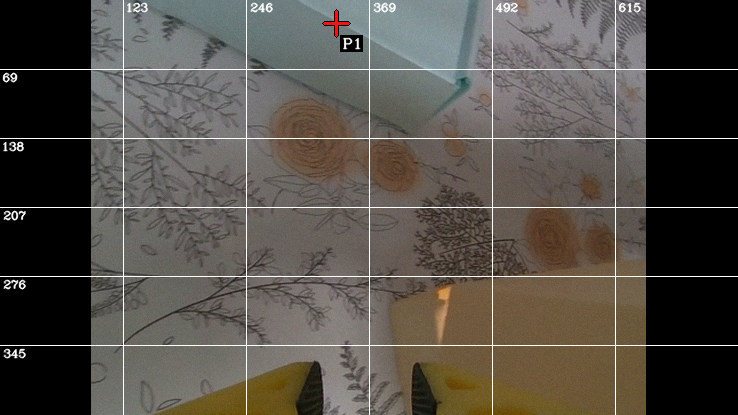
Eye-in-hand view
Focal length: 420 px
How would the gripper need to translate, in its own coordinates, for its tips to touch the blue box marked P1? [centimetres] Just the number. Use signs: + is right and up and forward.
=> (-1.2, 7.2, 11.3)
